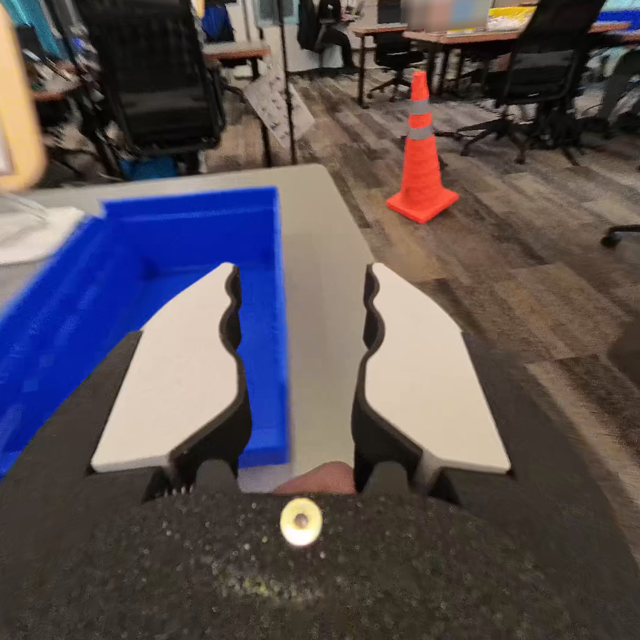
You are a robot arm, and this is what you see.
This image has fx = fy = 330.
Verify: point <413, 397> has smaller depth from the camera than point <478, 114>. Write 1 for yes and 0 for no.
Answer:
1
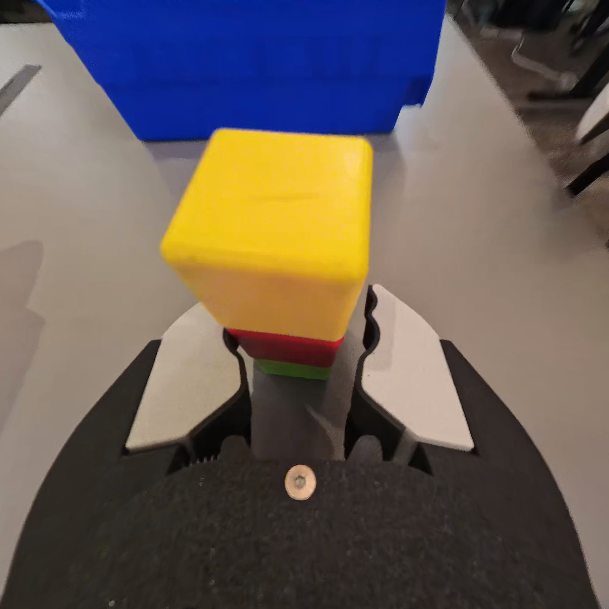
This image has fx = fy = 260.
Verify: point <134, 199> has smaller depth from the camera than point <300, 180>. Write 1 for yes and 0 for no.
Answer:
0
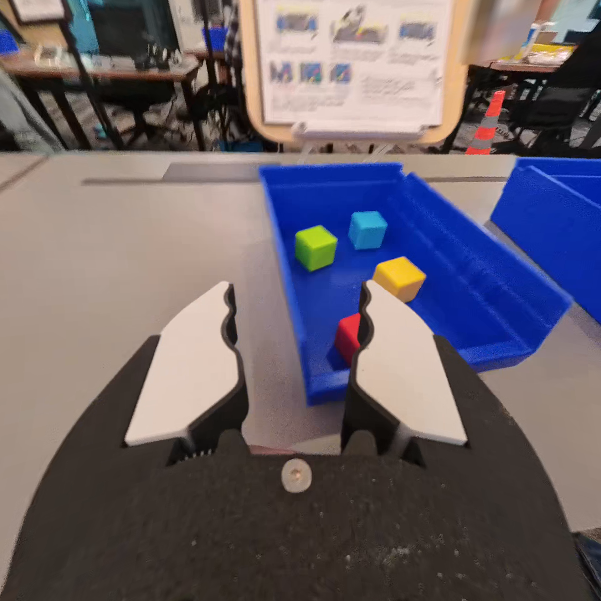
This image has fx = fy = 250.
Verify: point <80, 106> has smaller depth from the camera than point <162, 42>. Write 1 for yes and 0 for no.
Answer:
0
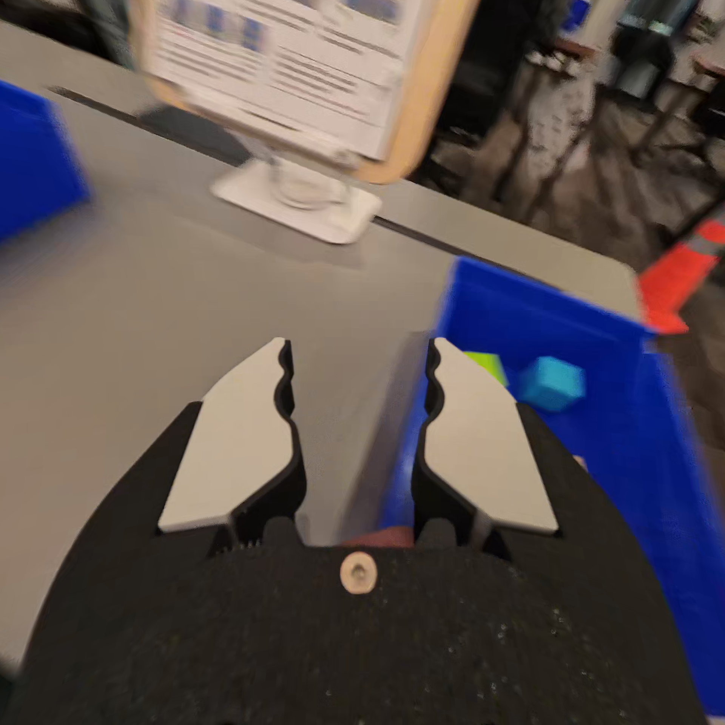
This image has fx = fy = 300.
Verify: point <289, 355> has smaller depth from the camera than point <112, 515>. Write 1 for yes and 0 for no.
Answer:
0
